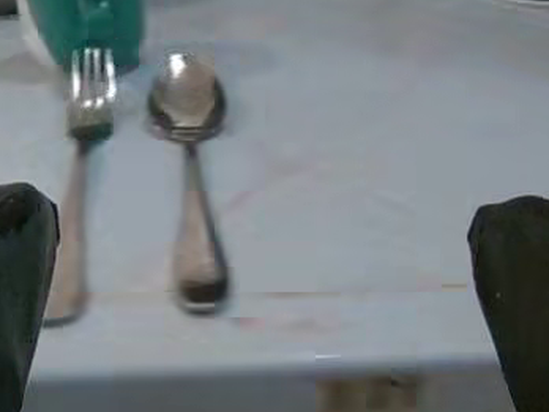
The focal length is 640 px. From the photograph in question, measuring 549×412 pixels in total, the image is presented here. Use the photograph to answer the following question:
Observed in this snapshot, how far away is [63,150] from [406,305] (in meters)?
0.179

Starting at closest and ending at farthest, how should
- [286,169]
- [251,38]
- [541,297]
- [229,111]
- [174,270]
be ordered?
[541,297] < [174,270] < [286,169] < [229,111] < [251,38]

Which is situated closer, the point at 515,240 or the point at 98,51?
the point at 515,240

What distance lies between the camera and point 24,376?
0.273 feet

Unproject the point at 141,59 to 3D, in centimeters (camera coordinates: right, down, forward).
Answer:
(-9.0, -9.9, 42.4)

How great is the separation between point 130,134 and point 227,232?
0.104 metres

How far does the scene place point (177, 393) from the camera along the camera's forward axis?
184mm

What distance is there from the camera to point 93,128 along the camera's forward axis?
311mm

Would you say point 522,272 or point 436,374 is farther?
point 436,374

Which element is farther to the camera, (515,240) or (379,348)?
(379,348)

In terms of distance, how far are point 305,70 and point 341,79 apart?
0.089ft

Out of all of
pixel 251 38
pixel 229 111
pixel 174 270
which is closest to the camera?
pixel 174 270

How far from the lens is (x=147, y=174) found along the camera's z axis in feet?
0.912

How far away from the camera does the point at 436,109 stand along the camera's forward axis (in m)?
0.349

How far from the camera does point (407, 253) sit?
23.1 centimetres

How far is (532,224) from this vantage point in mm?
91

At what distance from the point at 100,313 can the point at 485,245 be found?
0.428 ft

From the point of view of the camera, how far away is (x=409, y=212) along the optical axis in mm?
256

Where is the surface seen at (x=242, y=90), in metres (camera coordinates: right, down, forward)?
(-0.020, -0.067, 0.373)

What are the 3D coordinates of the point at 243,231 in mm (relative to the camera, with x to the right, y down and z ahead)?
(-12, 9, 239)

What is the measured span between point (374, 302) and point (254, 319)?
0.039 meters

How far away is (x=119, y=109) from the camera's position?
1.124 feet

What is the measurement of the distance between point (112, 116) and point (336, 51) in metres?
0.184
